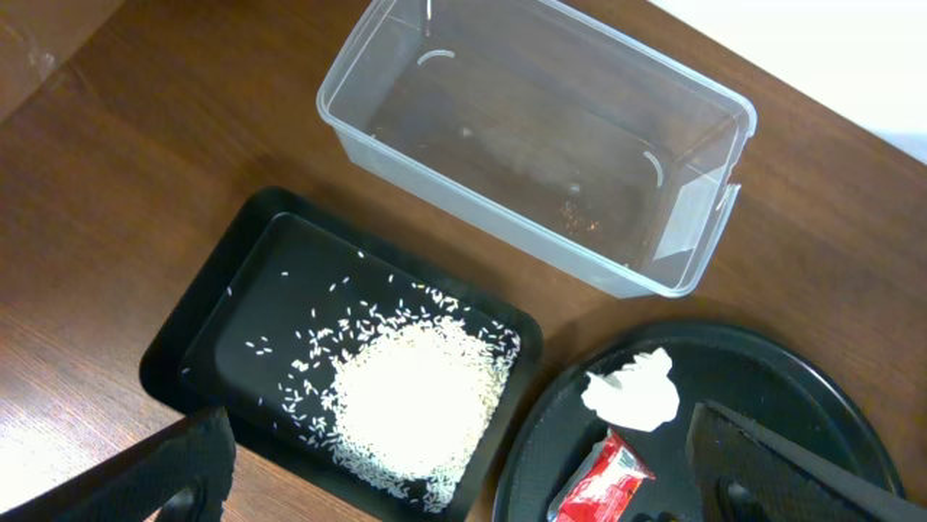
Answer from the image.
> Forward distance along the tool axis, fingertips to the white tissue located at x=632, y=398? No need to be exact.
About 9 inches
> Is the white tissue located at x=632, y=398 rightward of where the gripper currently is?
Yes
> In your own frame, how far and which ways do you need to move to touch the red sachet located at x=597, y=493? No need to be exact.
Right by 4 inches, down by 10 inches and forward by 7 inches
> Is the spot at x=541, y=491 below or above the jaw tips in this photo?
Below
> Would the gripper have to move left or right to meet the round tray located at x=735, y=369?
Right
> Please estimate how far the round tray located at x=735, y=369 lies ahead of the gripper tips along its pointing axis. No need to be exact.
About 11 inches
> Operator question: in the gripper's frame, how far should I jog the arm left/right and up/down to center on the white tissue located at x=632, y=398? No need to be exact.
Right by 5 inches and down by 8 inches
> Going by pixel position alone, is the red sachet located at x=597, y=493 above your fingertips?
No
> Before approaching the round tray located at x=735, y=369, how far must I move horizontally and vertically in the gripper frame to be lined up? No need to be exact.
Right by 10 inches and down by 8 inches
